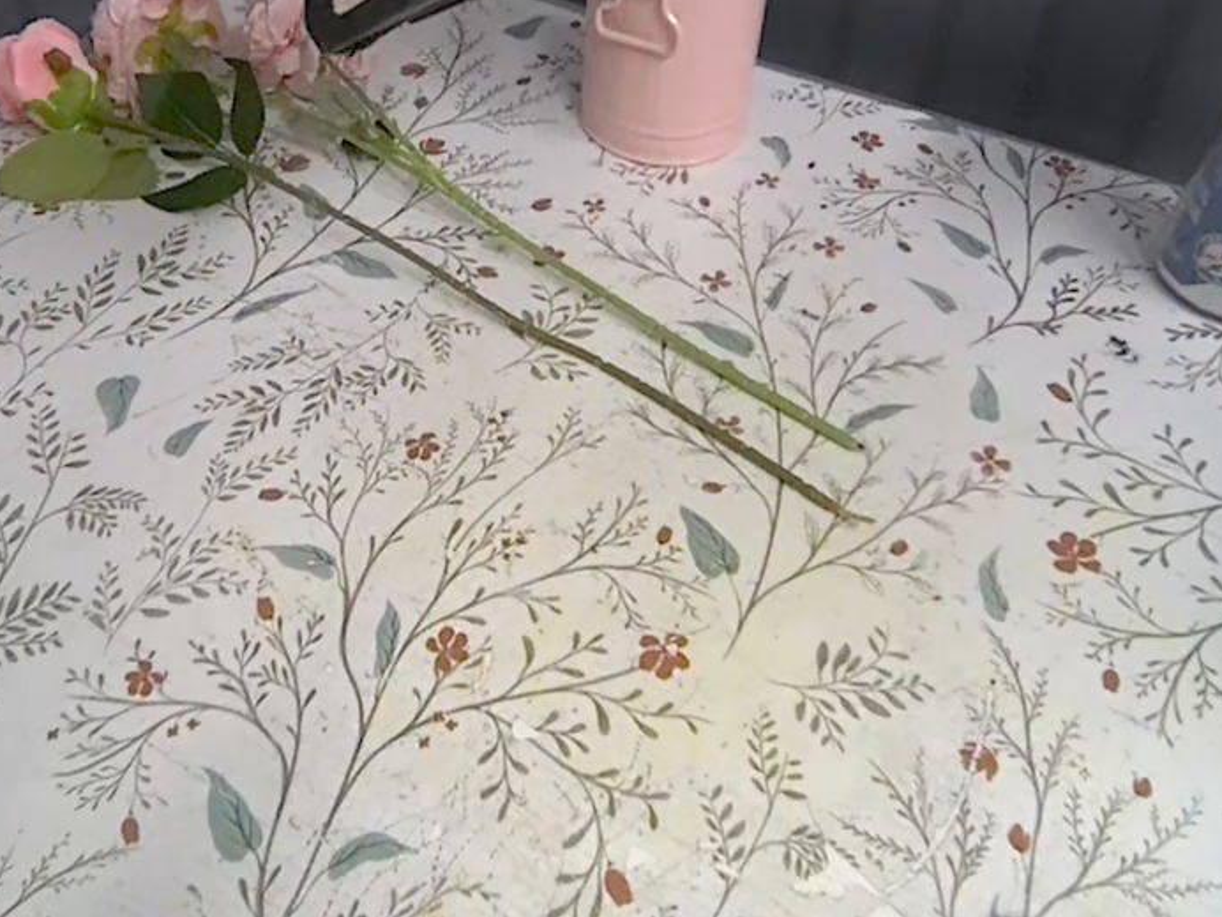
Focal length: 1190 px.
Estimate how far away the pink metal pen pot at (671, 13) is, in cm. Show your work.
Real span ≈ 8.6 cm
Edges: (585, 8), (759, 36)
Apparent span = √((759 − 585)² + (36 − 8)²) = 176 px
Depth = focal length × real span ÷ apparent span = 1190 × 8.6 ÷ 176 = 58.1 cm
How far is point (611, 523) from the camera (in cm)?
45.7
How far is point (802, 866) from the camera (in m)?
0.363
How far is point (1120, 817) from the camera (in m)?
0.372
